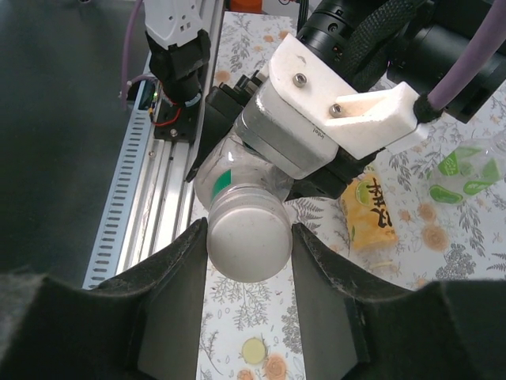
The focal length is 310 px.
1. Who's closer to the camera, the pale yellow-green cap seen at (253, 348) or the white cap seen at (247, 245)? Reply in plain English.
The white cap is nearer.
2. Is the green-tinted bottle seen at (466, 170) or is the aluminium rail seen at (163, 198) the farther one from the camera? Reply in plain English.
The more distant is the aluminium rail.
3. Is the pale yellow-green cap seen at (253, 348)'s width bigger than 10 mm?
yes
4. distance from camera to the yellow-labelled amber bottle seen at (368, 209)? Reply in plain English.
Estimated at 429 mm.
